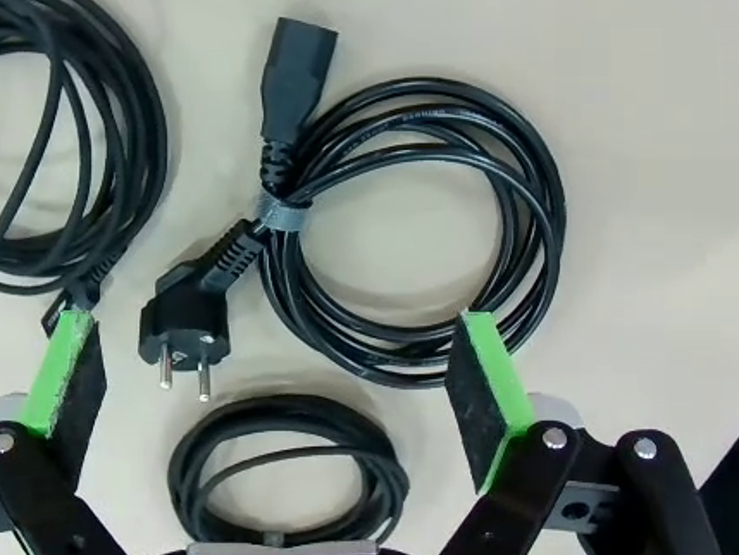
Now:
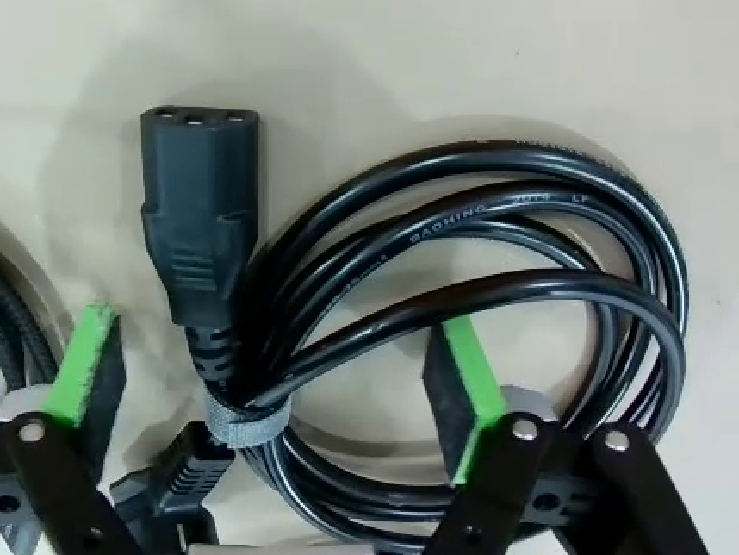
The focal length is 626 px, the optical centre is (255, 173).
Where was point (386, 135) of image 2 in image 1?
[399, 65]
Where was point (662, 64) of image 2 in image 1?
[557, 66]
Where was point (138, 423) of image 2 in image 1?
[194, 234]
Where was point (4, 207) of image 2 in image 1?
[170, 55]
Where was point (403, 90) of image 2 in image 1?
[413, 43]
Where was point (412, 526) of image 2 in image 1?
[356, 377]
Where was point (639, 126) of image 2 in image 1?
[540, 98]
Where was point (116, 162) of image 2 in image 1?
[250, 44]
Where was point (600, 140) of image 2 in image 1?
[515, 100]
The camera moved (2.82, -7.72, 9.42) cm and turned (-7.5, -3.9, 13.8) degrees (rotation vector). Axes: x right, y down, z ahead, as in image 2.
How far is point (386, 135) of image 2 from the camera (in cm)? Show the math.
In image 1: (399, 65)
Lens distortion: small
Corrected for the turn = (399, 65) rotated by (7.5, 3.9, -13.8) degrees = (408, -62)
Shift in y = -62 - 135 = -197 px
Pixels from centre = -62 - 173 = -235 px
Depth = (focal length * move down - pixels from centre * move ahead) / shift = (626 * (-7.72) - (-235) * 9.42) / (-197) = (-4832.72 - (-2213.7)) / (-197) = -2619.02 / (-197) = 13.3 cm
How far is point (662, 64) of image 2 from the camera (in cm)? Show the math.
In image 1: (557, 66)
Lens distortion: too large to triangulate
Depth by eye: about 11.8 cm
